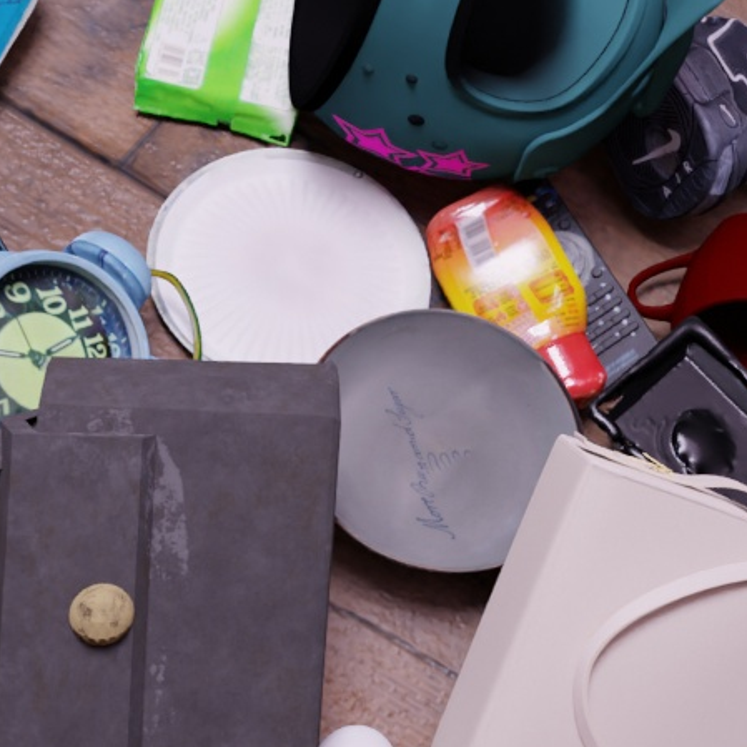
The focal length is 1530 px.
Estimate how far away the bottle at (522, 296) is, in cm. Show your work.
Edge pixels: (465, 196), (579, 403)
Actual span across the view: about 13.4 cm
Span in pixels = sqrt((579 - 465)^2 + (403 - 196)^2) = 236 px
Depth = focal length * actual span / span in pixels = 1530 * 13.4 / 236 = 86.9 cm
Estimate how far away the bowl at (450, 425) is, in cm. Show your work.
Edge pixels: (450, 310), (450, 573)
Actual span across the view: about 13.8 cm
Span in pixels = 573 - 310 = 263 px
Depth = focal length * actual span / span in pixels = 1530 * 13.8 / 263 = 80.3 cm
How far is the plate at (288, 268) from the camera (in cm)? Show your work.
Edge pixels: (146, 258), (428, 258)
Actual span across the view: about 15.8 cm
Span in pixels = 428 - 146 = 282 px
Depth = focal length * actual span / span in pixels = 1530 * 15.8 / 282 = 85.7 cm
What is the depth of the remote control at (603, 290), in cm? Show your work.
Edge pixels: (542, 180), (625, 373)
Actual span across the view: about 12.4 cm
Span in pixels = sqrt((625 - 542)^2 + (373 - 180)^2) = 210 px
Depth = focal length * actual span / span in pixels = 1530 * 12.4 / 210 = 90.3 cm
